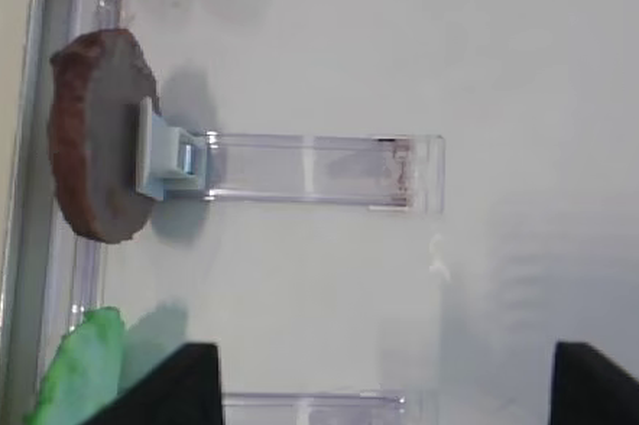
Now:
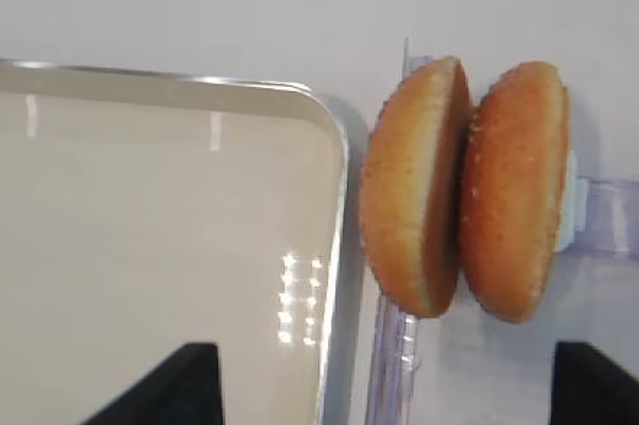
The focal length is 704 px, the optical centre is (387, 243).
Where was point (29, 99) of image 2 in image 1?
out of view
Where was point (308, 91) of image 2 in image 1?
out of view
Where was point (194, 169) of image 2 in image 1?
out of view
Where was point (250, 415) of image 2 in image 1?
out of view
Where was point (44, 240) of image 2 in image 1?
out of view
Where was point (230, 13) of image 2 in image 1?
out of view
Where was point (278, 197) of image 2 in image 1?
out of view
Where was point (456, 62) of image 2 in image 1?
out of view
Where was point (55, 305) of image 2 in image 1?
out of view
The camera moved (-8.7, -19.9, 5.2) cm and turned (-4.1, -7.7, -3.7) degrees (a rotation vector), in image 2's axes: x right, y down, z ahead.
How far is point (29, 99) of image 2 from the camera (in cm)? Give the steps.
Match in image 1: out of view, so can't triangulate
Depth by eye ≈ 33.9 cm
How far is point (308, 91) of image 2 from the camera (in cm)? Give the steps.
Match in image 1: out of view, so can't triangulate
Depth by eye ≈ 29.9 cm
